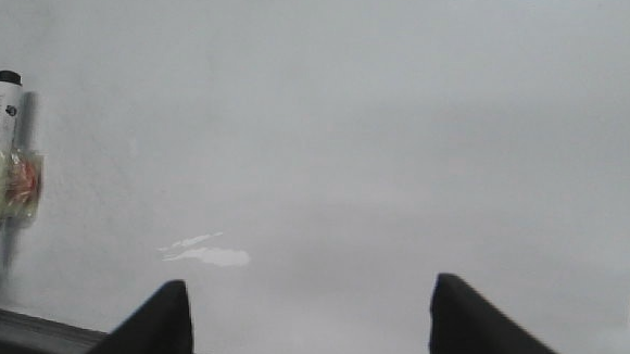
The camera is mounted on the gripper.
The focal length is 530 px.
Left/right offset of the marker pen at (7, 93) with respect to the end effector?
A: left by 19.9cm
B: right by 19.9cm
A

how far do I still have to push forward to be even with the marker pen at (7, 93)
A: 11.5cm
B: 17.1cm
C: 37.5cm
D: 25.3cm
D

